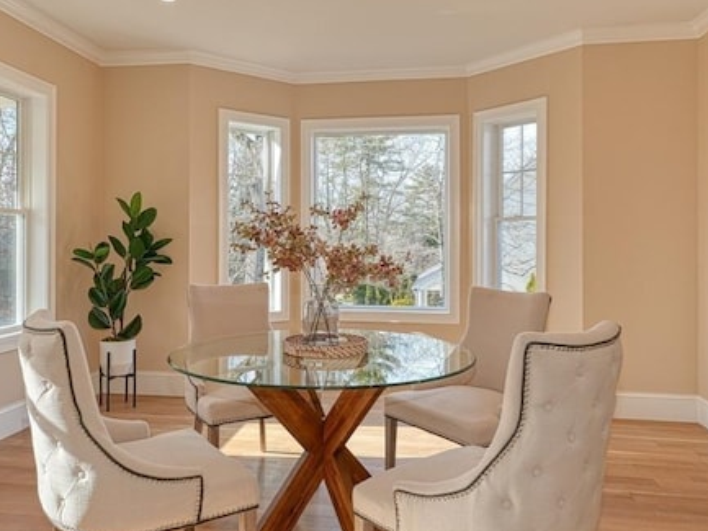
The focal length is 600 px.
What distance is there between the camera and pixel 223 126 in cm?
483

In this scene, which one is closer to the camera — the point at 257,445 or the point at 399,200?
the point at 257,445

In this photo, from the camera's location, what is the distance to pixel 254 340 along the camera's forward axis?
2.89 m

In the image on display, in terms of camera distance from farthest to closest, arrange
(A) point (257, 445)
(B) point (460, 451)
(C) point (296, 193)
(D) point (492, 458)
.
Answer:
1. (C) point (296, 193)
2. (A) point (257, 445)
3. (B) point (460, 451)
4. (D) point (492, 458)

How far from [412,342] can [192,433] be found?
45.3 inches

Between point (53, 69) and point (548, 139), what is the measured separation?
3.65 m

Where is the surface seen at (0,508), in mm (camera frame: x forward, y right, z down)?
(2659, -1621, 1121)

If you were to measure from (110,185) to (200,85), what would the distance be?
1.09 m

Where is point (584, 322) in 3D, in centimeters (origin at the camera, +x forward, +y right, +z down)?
(444, 160, 39)

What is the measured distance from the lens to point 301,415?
233 centimetres

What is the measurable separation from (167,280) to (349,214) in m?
2.66

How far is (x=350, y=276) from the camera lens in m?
2.46

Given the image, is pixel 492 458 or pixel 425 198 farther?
pixel 425 198

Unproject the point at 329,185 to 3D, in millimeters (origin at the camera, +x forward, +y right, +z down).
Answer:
(5383, -226, -721)

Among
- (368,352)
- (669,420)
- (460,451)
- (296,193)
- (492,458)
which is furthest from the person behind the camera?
(296,193)

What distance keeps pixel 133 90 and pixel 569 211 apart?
3482 mm

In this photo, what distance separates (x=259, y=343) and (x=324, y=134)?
2994 mm

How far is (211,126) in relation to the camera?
15.7 ft

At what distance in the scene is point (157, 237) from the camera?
4696 mm

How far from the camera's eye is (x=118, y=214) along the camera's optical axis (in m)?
4.69

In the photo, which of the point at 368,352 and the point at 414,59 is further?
the point at 414,59

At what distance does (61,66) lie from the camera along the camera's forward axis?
409 centimetres

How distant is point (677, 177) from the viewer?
4.38 metres
